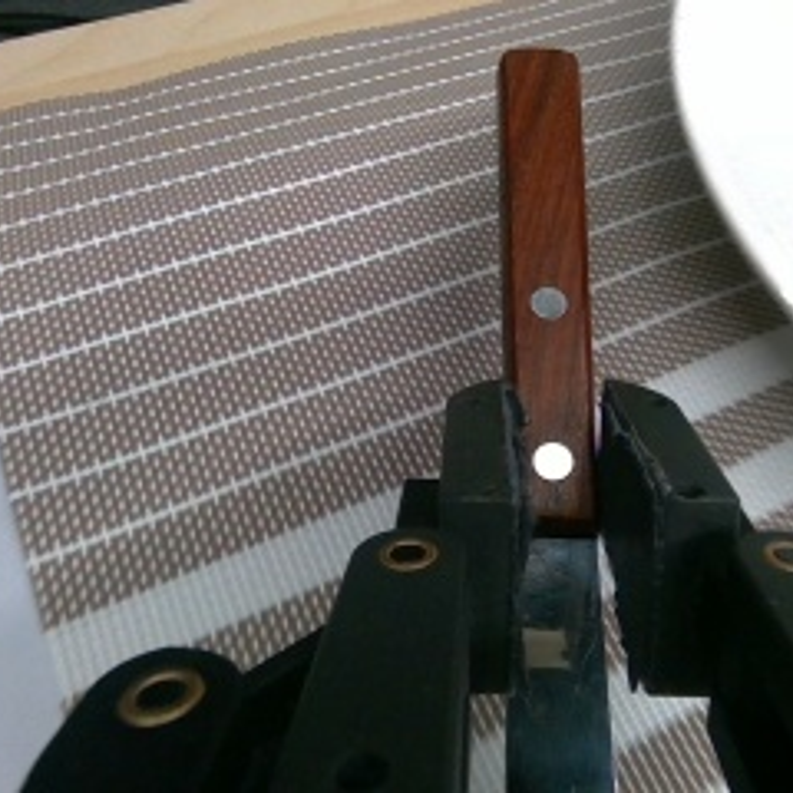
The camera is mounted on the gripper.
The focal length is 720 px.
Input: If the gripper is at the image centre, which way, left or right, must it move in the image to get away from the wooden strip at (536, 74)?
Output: left
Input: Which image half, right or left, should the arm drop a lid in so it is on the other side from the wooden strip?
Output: left
